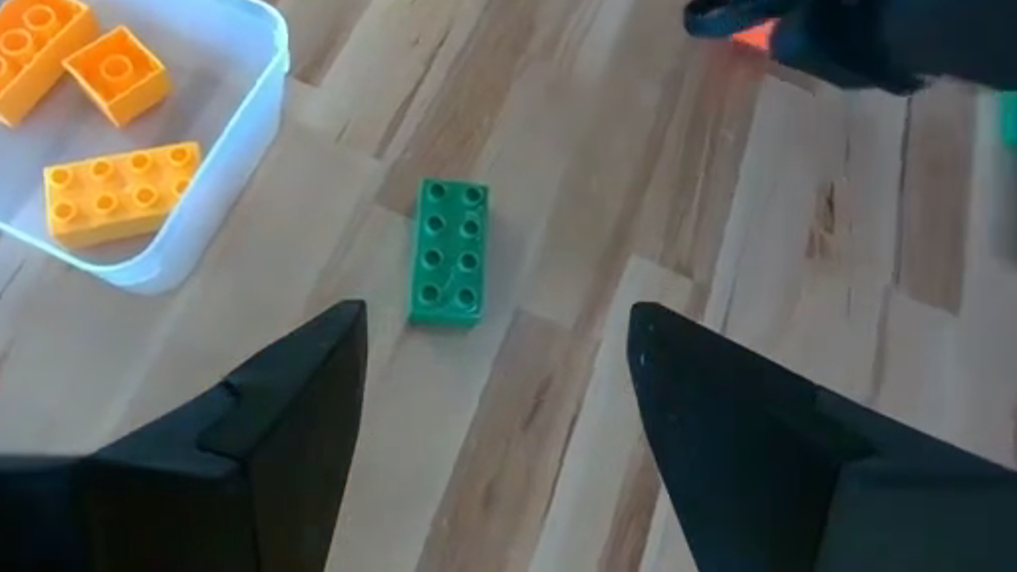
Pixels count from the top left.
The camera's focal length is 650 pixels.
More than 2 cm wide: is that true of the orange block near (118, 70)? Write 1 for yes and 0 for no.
1
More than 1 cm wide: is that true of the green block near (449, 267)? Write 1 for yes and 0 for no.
1
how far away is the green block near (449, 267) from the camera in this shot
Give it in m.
roughly 0.283 m
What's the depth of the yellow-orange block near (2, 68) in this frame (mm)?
roughly 282 mm
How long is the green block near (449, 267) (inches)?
roughly 2.6 in
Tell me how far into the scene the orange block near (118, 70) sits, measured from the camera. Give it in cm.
roughly 29.6 cm
